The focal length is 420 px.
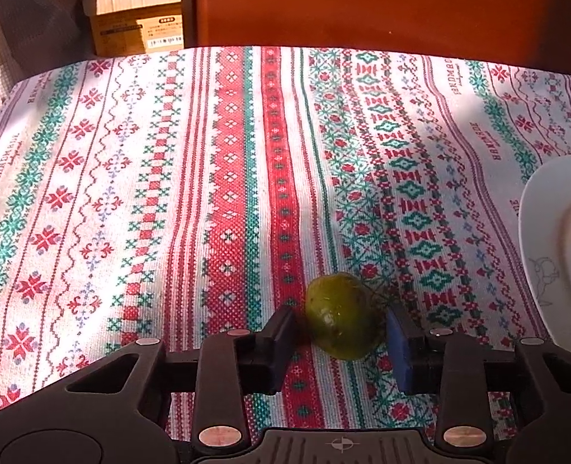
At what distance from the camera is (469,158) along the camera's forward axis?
0.765 ft

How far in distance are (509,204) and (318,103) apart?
0.136m

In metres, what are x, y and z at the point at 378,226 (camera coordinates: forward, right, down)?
(0.203, 0.046, -0.003)

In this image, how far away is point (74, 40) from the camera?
0.409 meters

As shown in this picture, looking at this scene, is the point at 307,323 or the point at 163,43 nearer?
the point at 307,323

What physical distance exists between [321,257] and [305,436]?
0.132 m

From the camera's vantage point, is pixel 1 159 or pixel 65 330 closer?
pixel 65 330

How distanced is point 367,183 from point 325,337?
0.315 feet

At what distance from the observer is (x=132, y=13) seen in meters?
0.394

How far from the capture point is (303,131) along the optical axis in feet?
0.805

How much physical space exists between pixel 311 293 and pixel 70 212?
137 mm

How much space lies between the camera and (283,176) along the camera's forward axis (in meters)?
0.223

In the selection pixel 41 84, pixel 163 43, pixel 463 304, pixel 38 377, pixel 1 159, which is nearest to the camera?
pixel 38 377

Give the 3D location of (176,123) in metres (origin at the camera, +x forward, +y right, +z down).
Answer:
(0.247, -0.069, -0.065)

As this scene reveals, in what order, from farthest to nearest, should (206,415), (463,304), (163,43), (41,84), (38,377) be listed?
(163,43) → (41,84) → (463,304) → (38,377) → (206,415)

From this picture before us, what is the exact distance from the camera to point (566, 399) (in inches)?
2.32

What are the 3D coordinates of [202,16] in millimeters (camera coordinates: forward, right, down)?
(284, -68, -162)

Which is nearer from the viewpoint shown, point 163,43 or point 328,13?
point 328,13

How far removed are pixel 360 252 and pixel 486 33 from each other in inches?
9.07

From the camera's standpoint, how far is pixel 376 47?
30.0 centimetres

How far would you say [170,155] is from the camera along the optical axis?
231 mm

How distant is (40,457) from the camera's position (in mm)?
53

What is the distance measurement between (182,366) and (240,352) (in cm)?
1.6
